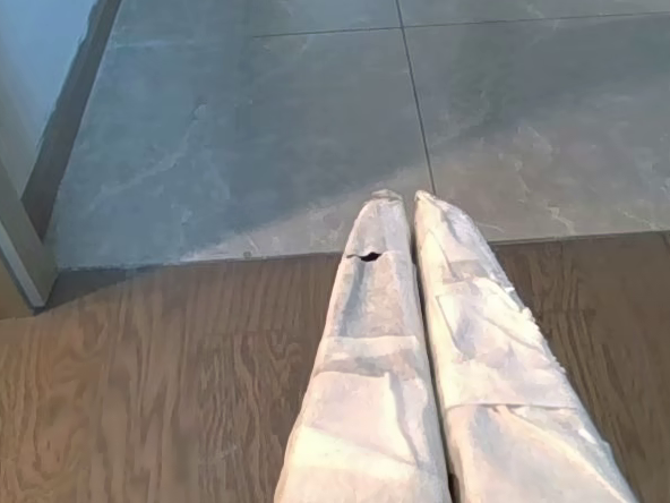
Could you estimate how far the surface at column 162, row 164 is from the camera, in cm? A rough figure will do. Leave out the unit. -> 120
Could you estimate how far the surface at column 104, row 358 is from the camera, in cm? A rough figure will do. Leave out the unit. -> 93
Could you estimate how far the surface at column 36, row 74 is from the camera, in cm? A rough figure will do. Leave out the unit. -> 114
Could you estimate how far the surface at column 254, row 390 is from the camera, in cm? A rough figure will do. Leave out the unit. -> 89
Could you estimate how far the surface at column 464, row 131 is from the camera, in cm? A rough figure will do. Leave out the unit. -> 122
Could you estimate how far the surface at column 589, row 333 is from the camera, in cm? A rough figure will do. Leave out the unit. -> 93
